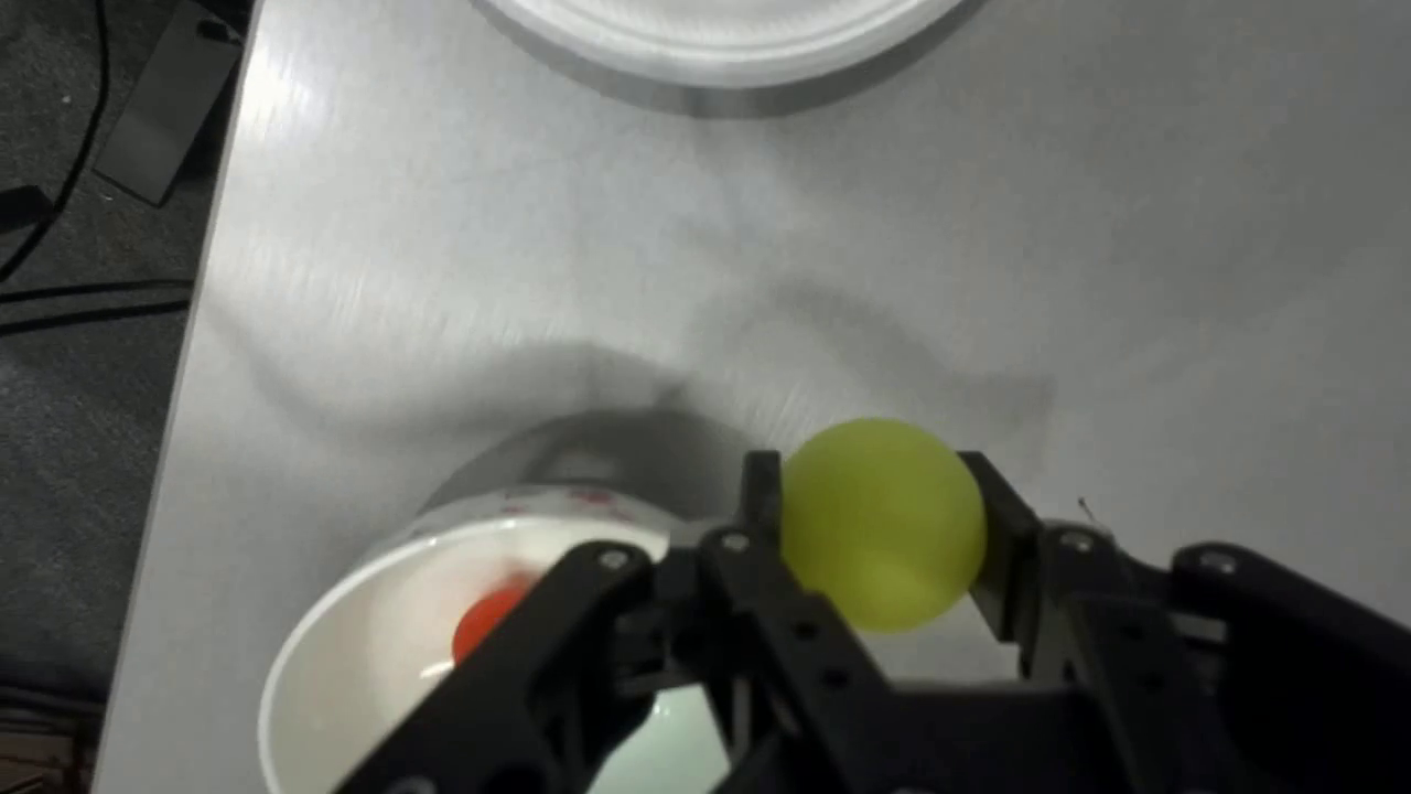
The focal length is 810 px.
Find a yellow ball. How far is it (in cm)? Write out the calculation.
Position in the image: (882, 540)
Edges: (884, 419), (884, 633)
Apparent size = 633 - 419 = 214 px
Actual size ≈ 4.1 cm
Depth = focal length · actual size / apparent size = 810 · 4.1 / 214 = 15.5 cm
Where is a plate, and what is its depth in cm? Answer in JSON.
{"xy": [721, 64], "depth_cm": 23.7}
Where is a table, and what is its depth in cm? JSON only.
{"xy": [1167, 211], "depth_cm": 30.6}
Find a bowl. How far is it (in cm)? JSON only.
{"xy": [351, 676], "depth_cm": 28.3}
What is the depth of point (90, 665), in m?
1.243
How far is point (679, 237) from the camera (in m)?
0.281
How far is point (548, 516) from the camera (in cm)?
23.9
